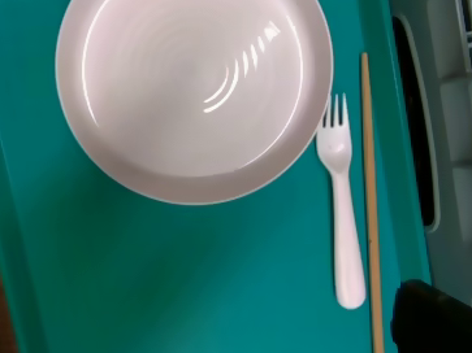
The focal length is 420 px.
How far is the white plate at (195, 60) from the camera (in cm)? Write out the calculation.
True span ≈ 18.7 cm
Opposite edges: (56, 64), (332, 64)
Span in pixels = 332 - 56 = 276 px
Depth = focal length · true span / span in pixels = 420 · 18.7 / 276 = 28.5 cm
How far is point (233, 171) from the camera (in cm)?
30.1
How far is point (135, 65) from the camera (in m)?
0.30
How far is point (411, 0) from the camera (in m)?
0.27
